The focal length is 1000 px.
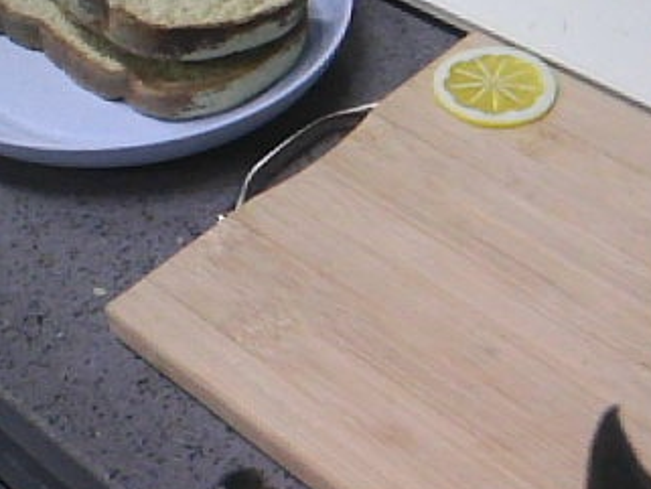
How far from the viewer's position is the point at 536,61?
0.476m

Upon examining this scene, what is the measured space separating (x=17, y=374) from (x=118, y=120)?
0.140m

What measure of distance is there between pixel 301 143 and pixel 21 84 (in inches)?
5.56

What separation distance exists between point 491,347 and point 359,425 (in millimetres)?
59

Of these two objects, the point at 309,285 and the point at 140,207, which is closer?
the point at 309,285

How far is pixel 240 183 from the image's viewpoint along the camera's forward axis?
1.488ft

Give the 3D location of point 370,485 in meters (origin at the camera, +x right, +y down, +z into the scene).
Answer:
(0.015, 0.080, 0.329)

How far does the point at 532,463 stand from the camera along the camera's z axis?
13.06 inches

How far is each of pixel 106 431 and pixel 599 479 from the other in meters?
0.288

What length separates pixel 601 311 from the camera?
37.5cm

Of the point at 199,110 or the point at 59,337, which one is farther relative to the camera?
the point at 199,110

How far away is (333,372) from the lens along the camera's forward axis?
14.20 inches

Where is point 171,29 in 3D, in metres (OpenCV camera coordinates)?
(-0.066, -0.092, 0.440)

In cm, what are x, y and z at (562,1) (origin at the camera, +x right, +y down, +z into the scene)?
(13.0, -13.3, 54.2)

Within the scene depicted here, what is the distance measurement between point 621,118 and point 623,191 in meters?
0.049

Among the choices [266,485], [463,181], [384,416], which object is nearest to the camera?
[266,485]

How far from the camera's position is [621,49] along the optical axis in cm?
51.1

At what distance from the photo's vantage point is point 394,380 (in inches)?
14.07

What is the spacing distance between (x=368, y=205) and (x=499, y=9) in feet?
0.596

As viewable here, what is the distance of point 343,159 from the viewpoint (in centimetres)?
43.7

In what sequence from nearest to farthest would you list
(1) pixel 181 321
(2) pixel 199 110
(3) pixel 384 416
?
(3) pixel 384 416 < (1) pixel 181 321 < (2) pixel 199 110

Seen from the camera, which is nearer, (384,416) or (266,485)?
(266,485)

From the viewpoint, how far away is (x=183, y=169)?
0.461 meters
